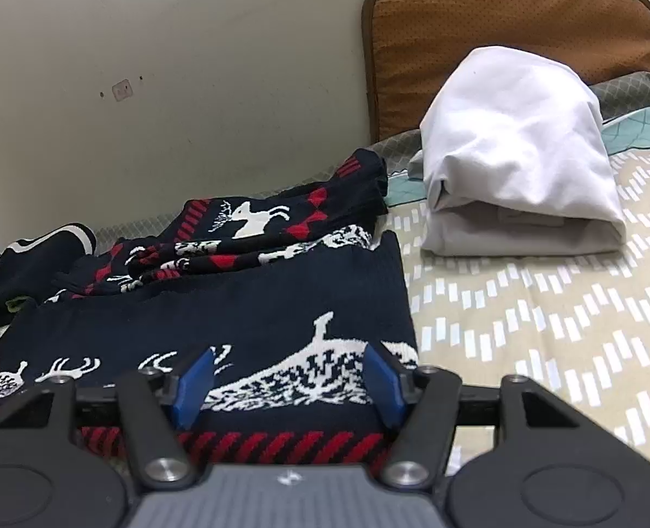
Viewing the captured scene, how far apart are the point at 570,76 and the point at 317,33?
0.876ft

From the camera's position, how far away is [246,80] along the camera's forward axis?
0.423 metres

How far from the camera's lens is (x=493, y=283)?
0.656 ft

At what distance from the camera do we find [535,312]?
17.2 centimetres

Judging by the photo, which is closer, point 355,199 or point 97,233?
point 355,199

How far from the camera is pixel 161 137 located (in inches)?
18.35

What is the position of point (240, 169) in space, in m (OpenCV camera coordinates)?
(-0.101, -0.115, 0.478)

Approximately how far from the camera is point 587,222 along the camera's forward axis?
0.624ft

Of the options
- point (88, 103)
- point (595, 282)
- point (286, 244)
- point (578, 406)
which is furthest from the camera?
point (88, 103)

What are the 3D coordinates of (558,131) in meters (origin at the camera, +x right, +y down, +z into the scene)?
(0.137, -0.075, 0.200)

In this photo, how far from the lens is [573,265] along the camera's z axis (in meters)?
0.188

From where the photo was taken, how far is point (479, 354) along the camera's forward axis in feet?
0.540

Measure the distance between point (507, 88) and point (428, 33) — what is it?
0.172 m

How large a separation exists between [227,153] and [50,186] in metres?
0.313

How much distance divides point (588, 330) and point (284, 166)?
38.6 centimetres

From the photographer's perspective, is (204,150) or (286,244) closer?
(286,244)

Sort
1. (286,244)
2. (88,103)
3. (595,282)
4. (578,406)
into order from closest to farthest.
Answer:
(578,406), (595,282), (286,244), (88,103)

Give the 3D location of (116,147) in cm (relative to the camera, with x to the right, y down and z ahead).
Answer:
(-27.6, -15.7, 48.0)

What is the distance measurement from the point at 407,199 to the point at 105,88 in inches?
16.24

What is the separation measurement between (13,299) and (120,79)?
12.01 inches

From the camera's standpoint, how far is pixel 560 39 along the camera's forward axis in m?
0.337

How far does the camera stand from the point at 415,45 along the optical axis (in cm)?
37.0
